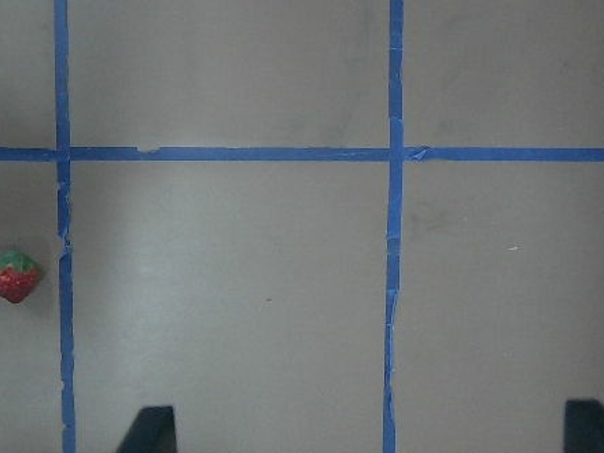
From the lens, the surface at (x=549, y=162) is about 18.1 in away.
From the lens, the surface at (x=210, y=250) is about 18.7 in away.
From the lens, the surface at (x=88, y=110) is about 18.2 in away.
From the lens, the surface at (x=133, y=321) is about 19.0 in away.
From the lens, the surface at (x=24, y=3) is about 17.8 in away.
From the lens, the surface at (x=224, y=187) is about 18.4 in away.
